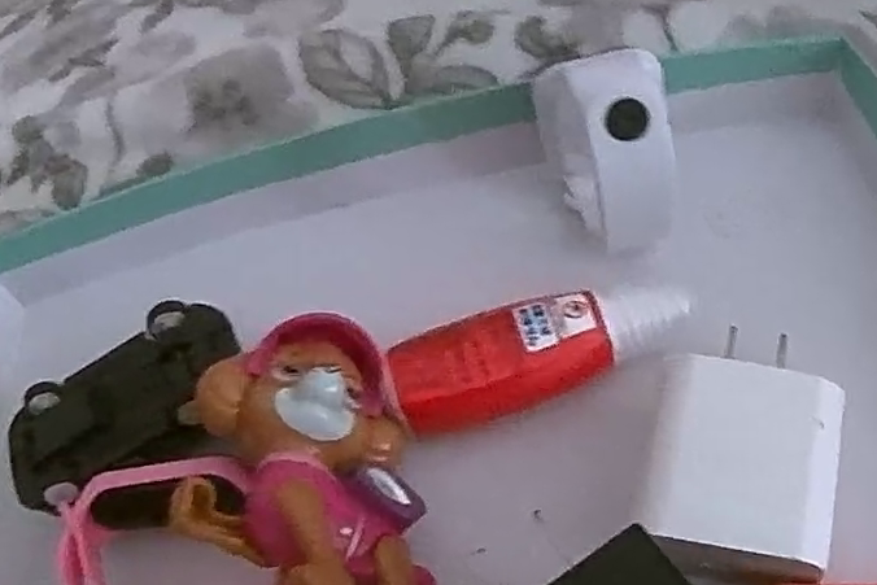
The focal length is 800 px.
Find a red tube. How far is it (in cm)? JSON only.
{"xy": [516, 346], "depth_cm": 18.1}
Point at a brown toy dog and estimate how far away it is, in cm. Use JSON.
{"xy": [335, 483], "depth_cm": 16.0}
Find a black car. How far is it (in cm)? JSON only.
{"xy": [114, 405], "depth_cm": 18.0}
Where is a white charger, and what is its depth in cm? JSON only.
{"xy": [744, 470], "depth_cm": 15.4}
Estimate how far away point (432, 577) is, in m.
0.17
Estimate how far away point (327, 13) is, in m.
0.29
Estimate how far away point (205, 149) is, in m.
0.26
